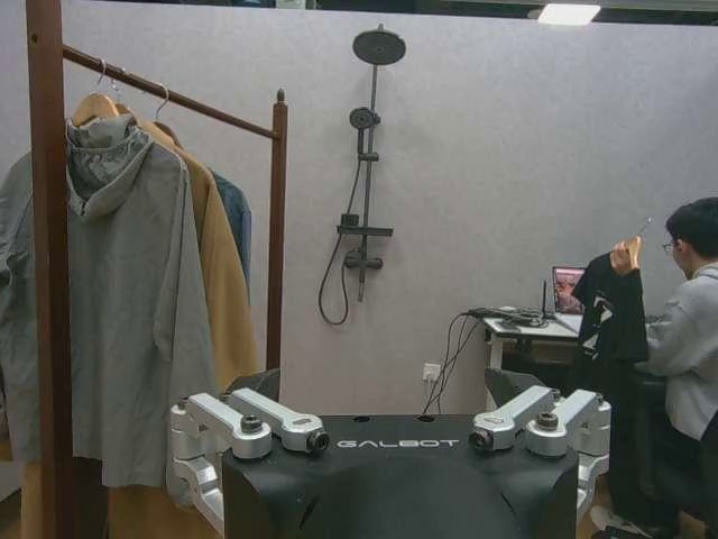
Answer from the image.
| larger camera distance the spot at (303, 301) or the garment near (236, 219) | The spot at (303, 301). |
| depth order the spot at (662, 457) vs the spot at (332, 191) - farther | The spot at (332, 191). |
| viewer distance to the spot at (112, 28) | 7.2 ft. |
